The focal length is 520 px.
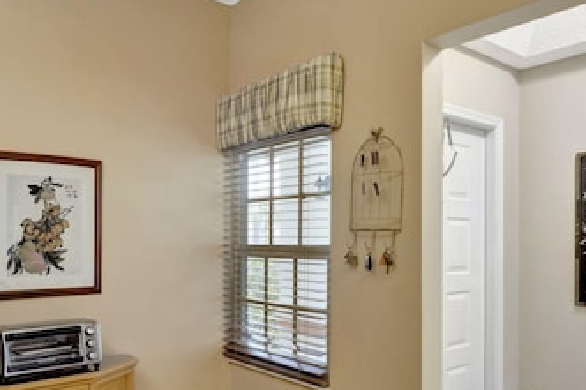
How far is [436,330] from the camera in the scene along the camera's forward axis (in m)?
2.17

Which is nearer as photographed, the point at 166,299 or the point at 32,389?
the point at 32,389

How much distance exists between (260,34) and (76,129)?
1168mm

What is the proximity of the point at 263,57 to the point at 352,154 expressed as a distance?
98 cm

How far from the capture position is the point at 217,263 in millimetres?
3267

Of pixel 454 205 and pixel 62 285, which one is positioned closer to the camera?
pixel 62 285

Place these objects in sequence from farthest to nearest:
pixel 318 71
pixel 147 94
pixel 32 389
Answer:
pixel 147 94 → pixel 318 71 → pixel 32 389

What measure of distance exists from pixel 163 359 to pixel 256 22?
6.75ft

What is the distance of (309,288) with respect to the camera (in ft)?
9.13

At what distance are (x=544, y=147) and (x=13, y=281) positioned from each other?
10.4 ft

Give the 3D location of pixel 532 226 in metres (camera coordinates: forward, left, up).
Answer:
(3.39, -1.60, -0.22)

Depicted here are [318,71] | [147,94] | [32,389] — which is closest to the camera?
[32,389]

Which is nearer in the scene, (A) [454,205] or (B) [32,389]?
(B) [32,389]

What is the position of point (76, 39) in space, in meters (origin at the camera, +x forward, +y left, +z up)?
(2.89, 1.11, 0.79)

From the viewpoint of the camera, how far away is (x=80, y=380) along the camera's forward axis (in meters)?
2.33

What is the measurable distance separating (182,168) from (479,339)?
2.16 metres

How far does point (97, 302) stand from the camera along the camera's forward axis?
2.81 meters

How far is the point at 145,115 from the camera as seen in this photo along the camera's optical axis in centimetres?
308

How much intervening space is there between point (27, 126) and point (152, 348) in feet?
4.35

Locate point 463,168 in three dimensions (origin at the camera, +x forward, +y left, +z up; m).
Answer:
(3.30, -1.09, 0.16)

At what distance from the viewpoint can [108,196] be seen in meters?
2.91

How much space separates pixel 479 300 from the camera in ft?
10.8

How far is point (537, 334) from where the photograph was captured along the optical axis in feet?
10.8
